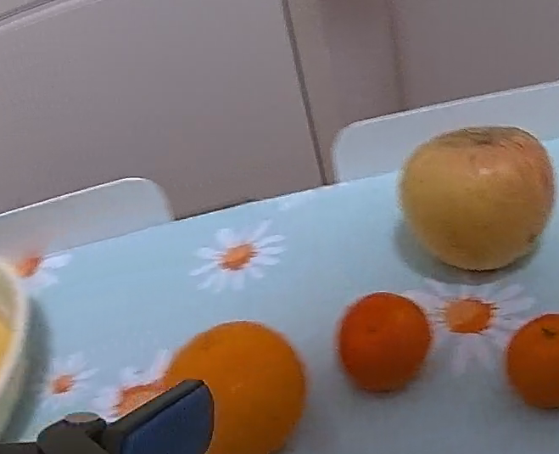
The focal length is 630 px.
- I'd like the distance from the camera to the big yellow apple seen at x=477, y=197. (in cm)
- roughly 26.0 cm
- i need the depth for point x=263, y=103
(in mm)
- roughly 1292 mm
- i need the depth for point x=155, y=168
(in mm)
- roughly 1366 mm
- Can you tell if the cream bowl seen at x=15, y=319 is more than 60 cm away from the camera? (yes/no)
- no
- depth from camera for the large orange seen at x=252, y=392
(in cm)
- roughly 22.1 cm
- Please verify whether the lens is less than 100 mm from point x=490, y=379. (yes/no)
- no
